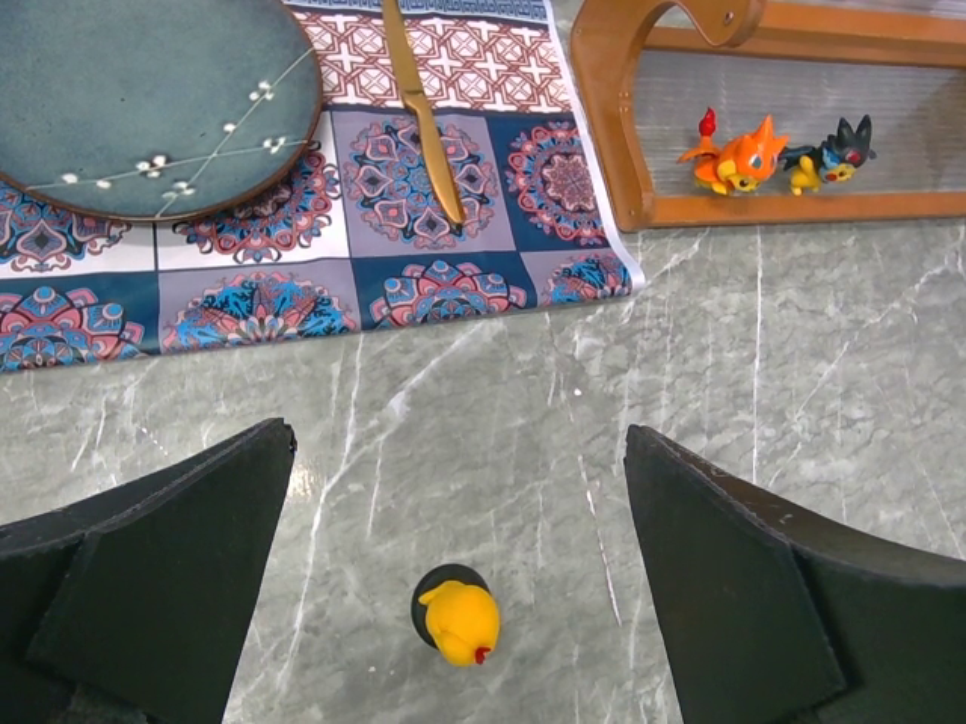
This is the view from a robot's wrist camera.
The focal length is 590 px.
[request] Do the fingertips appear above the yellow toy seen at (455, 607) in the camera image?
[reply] Yes.
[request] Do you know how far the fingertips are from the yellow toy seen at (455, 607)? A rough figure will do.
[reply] 17 cm.
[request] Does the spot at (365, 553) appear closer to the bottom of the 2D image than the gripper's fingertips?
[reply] Yes.
